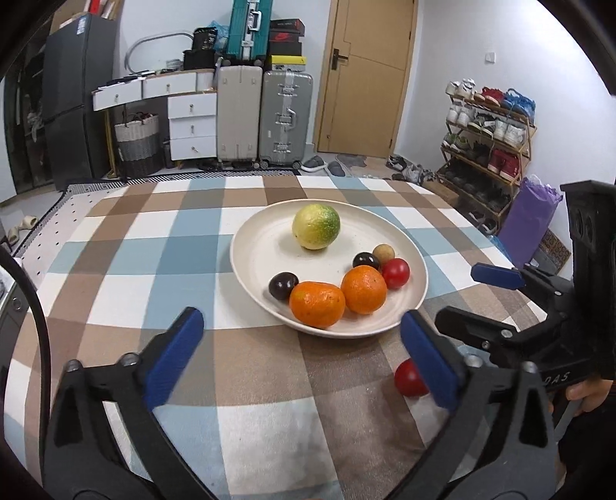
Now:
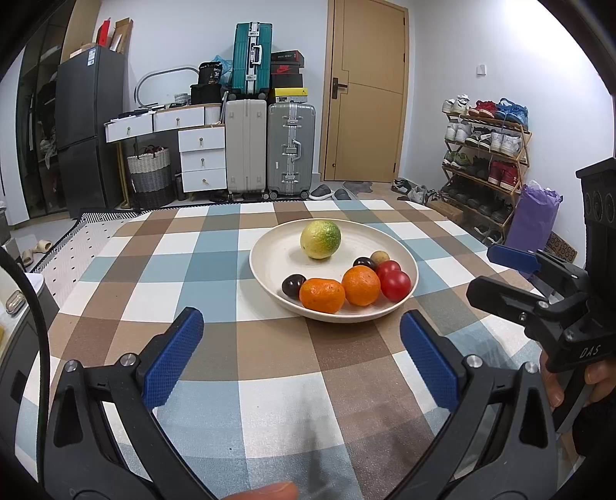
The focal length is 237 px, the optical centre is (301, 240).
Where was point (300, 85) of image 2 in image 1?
[299, 53]
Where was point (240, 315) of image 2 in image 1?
[218, 321]
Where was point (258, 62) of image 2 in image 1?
[256, 28]
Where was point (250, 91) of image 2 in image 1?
[246, 58]
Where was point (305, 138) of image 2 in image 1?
[300, 108]
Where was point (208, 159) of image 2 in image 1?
[198, 126]
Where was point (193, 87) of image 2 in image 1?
[185, 52]
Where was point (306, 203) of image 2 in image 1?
[300, 178]
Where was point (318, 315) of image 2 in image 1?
[312, 330]
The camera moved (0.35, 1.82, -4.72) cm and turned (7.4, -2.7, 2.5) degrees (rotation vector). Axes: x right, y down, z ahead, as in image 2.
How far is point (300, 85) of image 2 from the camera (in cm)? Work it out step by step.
Same point in image 1: (299, 53)
Lens distortion: too large to triangulate
Depth by eye ≈ 153.8 cm
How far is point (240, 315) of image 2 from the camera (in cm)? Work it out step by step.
Same point in image 1: (218, 321)
Lens distortion: too large to triangulate
Depth by eye ≈ 21.8 cm
